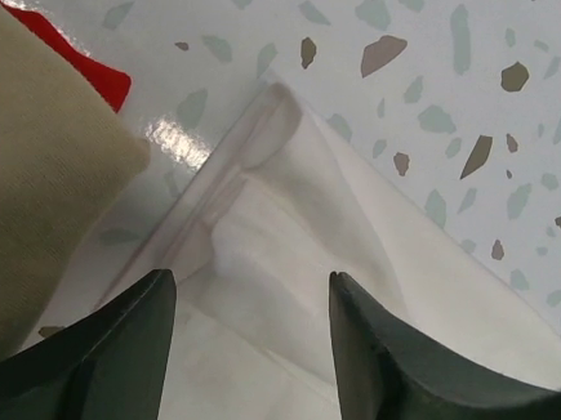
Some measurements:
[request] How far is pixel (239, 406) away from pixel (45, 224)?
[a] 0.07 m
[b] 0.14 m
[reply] b
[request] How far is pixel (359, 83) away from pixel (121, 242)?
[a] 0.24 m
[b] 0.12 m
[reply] b
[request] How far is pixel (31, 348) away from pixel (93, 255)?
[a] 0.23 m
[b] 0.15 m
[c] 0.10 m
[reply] c
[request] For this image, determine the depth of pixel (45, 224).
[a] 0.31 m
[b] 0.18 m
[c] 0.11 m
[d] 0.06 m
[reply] c
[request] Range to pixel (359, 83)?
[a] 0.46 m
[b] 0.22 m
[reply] b
